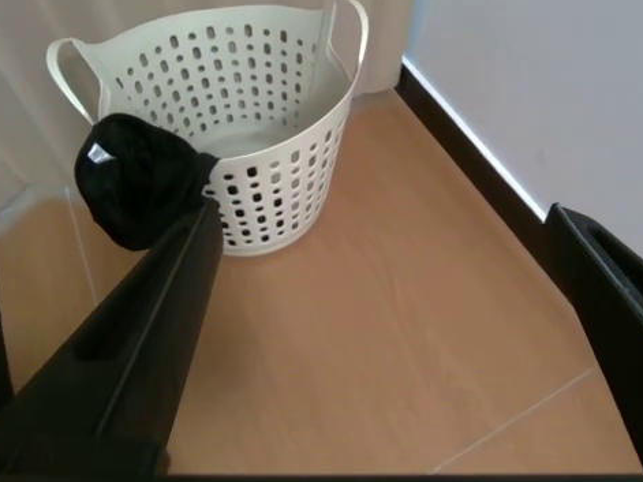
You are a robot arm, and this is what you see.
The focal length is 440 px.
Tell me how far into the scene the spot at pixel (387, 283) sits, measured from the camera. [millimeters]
About 866 millimetres

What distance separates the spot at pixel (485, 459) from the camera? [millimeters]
About 696 millimetres

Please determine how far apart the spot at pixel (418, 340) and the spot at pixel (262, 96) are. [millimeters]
About 595 millimetres

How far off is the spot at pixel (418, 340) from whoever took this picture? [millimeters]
About 803 millimetres

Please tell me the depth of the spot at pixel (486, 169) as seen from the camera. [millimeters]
About 935 millimetres

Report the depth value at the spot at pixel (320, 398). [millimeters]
About 751 millimetres

